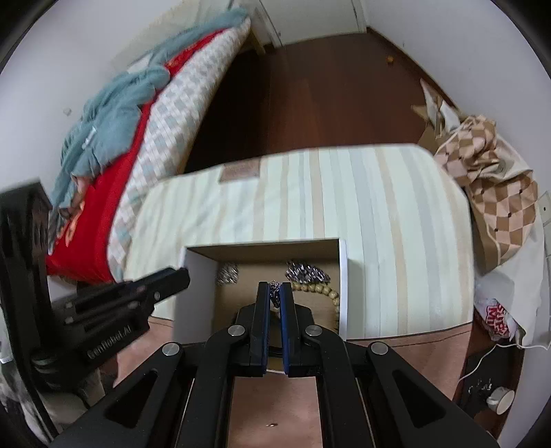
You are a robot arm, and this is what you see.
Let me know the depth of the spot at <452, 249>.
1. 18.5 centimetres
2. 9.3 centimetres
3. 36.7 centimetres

1. 18.5 centimetres

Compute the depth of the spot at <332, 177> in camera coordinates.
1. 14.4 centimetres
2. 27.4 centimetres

2. 27.4 centimetres

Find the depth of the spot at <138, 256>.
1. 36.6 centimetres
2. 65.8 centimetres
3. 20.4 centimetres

1. 36.6 centimetres

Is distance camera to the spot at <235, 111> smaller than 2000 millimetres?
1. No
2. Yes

2. Yes

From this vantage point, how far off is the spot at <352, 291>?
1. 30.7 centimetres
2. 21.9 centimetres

2. 21.9 centimetres

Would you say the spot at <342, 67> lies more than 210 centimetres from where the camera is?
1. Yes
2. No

2. No

